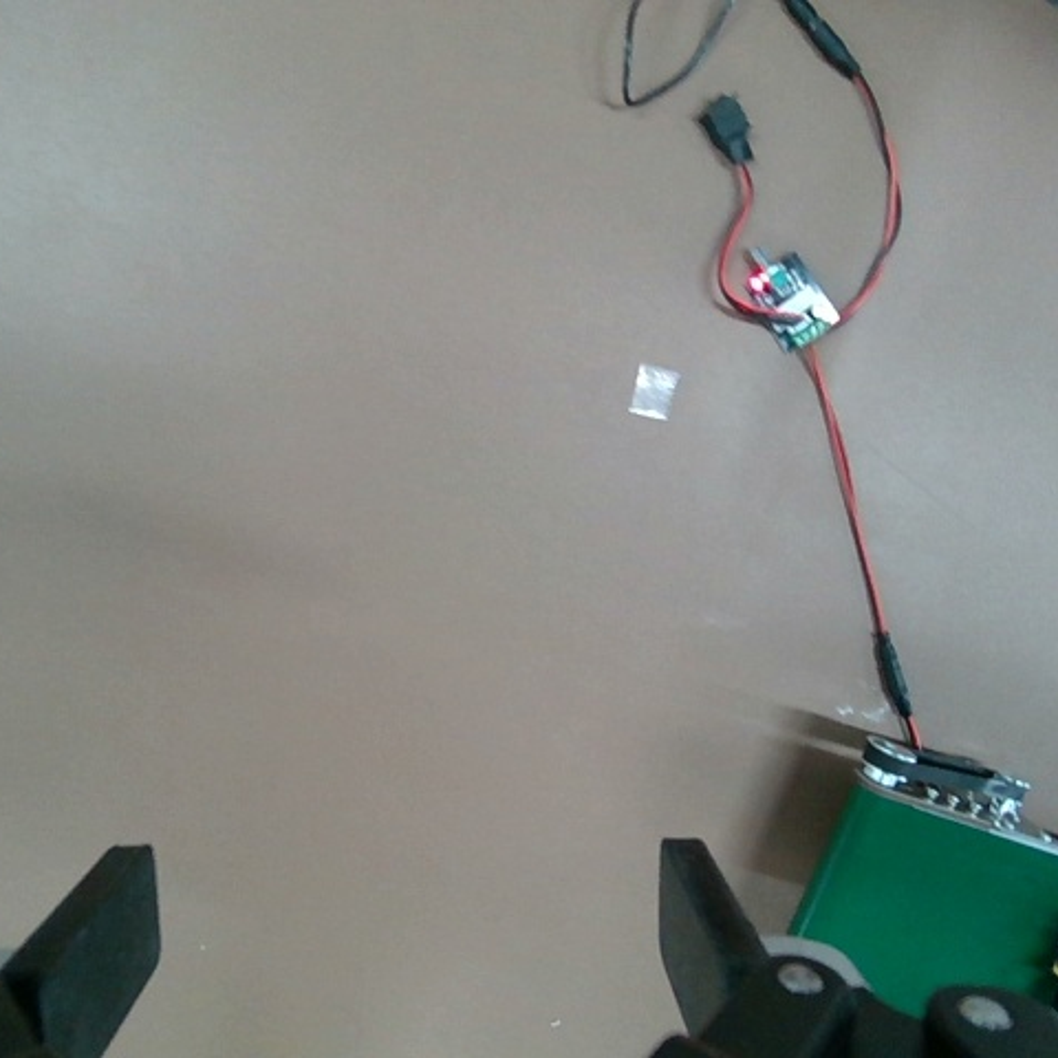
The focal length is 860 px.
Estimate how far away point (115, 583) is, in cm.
53.3
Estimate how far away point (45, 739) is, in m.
0.550
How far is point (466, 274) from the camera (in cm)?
50.6
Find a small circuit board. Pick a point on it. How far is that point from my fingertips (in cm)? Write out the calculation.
Where the fingertips would meet: at (414, 861), depth ≈ 16.4 cm
Small circuit board: at (781, 285), depth ≈ 50.3 cm
Forward = object depth − fingertip depth = 50.3 − 16.4 = 33.9 cm
Right of the fingertips ≈ 19.6 cm
Down from the fingertips ≈ -21.2 cm
Total distance = √(forward² + right² + down²) = √(33.9² + 19.6² + (-21.2)²) = 44.5 cm
